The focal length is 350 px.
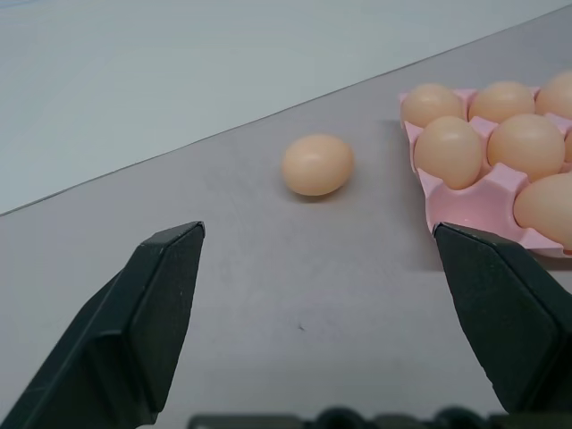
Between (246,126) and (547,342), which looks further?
(246,126)

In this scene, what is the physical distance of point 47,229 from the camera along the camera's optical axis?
216 mm

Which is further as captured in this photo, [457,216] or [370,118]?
[370,118]

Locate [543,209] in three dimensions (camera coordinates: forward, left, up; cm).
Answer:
(17.4, -12.9, 0.3)

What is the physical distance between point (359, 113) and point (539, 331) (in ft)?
0.80

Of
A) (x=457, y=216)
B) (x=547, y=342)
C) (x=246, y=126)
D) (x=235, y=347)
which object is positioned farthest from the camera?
(x=246, y=126)

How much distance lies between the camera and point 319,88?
300 mm

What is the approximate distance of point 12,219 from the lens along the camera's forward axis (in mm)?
221

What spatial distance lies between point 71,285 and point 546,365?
0.686 feet

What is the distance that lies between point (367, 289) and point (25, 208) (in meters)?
0.22

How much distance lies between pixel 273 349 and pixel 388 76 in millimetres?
259

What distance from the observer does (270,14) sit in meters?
0.39

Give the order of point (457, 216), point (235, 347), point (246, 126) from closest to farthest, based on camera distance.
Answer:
point (235, 347) → point (457, 216) → point (246, 126)

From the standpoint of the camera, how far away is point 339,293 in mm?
184

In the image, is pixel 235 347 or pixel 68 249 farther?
pixel 68 249

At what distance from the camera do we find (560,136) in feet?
0.65

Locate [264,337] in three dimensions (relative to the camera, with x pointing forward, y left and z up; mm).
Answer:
(171, 11, -59)

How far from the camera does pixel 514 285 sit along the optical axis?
70 millimetres

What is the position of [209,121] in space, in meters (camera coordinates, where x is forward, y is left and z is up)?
(0.276, 0.060, 0.074)

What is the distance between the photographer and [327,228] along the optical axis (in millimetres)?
212

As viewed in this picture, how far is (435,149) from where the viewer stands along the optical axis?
0.657 ft

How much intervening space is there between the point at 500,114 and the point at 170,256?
0.742ft

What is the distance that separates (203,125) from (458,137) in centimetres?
18.1
